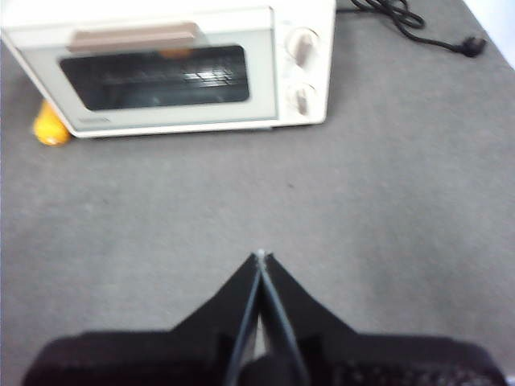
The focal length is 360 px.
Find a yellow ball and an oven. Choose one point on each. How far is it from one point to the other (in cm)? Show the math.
Yellow ball: pixel (50, 127), depth ≈ 51.6 cm
Oven: pixel (174, 67), depth ≈ 43.2 cm
Offset in the image plane ≈ 20.3 cm
Depth offset = 51.6 − 43.2 = 8.4 cm
Total distance = √(offset in the image plane² + depth offset²) = √(20.3² + 8.4²) = 22.0 cm
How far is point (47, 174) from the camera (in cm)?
51.3
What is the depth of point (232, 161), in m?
0.512
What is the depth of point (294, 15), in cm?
37.6
